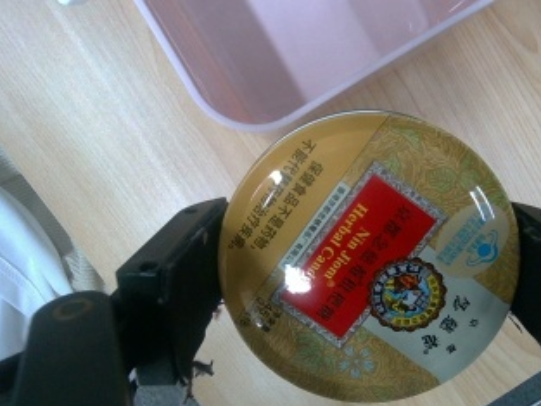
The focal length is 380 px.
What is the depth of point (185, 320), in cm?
7.3
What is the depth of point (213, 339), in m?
0.278
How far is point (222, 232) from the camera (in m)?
0.084
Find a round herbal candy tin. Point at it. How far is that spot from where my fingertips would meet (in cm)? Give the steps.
Where the fingertips would meet: at (354, 228), depth ≈ 11.2 cm
Round herbal candy tin: at (369, 258), depth ≈ 8.1 cm
Ahead = object depth − fingertip depth = 8.1 − 11.2 = -3.1 cm
Right of the fingertips ≈ 0.1 cm
Down from the fingertips ≈ 0.5 cm
Total distance = √(ahead² + right² + down²) = √((-3.1)² + 0.1² + 0.5²) = 3.1 cm
